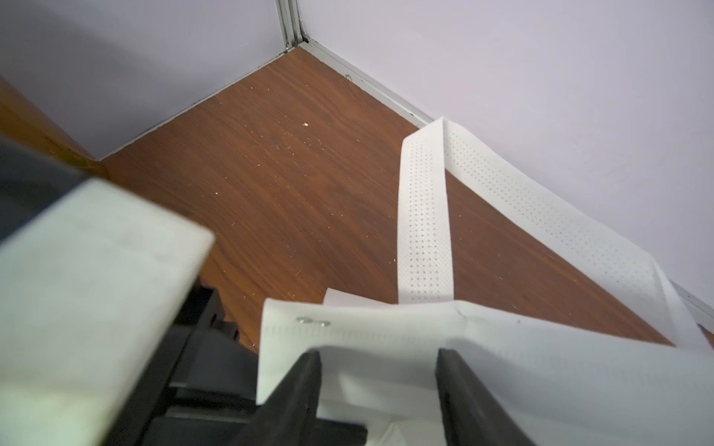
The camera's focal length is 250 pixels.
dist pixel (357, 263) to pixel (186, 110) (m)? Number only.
0.41
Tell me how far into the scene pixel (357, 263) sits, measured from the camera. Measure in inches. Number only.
14
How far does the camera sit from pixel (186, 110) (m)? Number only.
0.45
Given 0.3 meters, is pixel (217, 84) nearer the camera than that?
no
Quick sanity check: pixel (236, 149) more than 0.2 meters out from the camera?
yes
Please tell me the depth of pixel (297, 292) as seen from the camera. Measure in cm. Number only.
32
